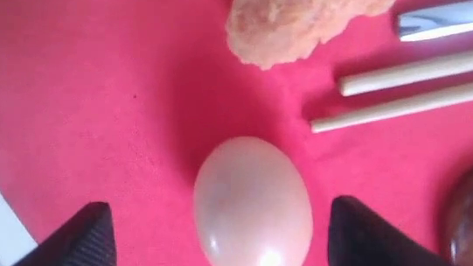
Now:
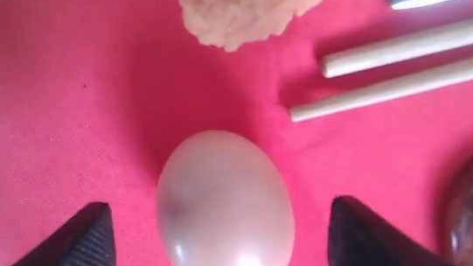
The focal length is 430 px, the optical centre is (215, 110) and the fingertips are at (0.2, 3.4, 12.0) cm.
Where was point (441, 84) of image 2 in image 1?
[442, 104]
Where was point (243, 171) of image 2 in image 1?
[270, 171]
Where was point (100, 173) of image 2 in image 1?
[141, 173]
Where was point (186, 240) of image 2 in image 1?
[219, 234]
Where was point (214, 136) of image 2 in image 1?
[245, 141]
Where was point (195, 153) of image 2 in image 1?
[228, 156]
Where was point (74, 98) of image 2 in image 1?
[125, 106]
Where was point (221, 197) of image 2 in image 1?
[251, 194]
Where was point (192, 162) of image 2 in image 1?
[225, 164]
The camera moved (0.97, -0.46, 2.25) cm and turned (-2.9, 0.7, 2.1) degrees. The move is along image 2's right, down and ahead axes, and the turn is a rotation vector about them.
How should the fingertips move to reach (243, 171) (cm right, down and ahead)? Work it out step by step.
Match in image 1: (270, 171)
Lens distortion: small
Corrected for the turn = (270, 171) rotated by (2.9, -0.7, -2.1) degrees = (266, 147)
Shift in y = 147 − 171 = -24 px
Pixels from centre = 147 − 110 = 37 px
Depth = (focal length × move down − pixels from centre × move ahead) ÷ shift = (430 × (-0.46) − 37 × 2.25) ÷ (-24) = (-197.8 − 83.25) ÷ (-24) = -281.05 ÷ (-24) = 11.7 cm
Right of the camera = (x − centre x) × depth ÷ focal length = (243 − 215) × 11.7 ÷ 430 = 0.8 cm
Down from the camera = (y − centre y) × depth ÷ focal length = (171 − 110) × 11.7 ÷ 430 = 1.7 cm
Offset = (right, down, depth) − fingertips = (0.8, 1.7, 11.7) − (0.2, 3.4, 12.0) = (0.6, -1.7, -0.3) cm
Between the fingers? maybe
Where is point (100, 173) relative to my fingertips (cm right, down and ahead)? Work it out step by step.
Match in image 1: (141, 173)
Lens distortion: small
Corrected for the turn = (141, 173) rotated by (2.9, -0.7, -2.1) degrees = (138, 154)
Shift in x = 138 − 100 = 38 px
Pixels from centre = 138 − 215 = -77 px
Depth = (focal length × move right − pixels from centre × move ahead) ÷ shift = (430 × 0.97 − (-77) × 2.25) ÷ 38 = (417.1 − (-173.25)) ÷ 38 = 590.35 ÷ 38 = 15.5 cm
Right of the camera = (x − centre x) × depth ÷ focal length = (100 − 215) × 15.5 ÷ 430 = -4.1 cm
Down from the camera = (y − centre y) × depth ÷ focal length = (173 − 110) × 15.5 ÷ 430 = 2.3 cm
Offset = (right, down, depth) − fingertips = (-4.1, 2.3, 15.5) − (0.2, 3.4, 12.0) = (-4.3, -1.1, 3.5) cm
Between the fingers? no
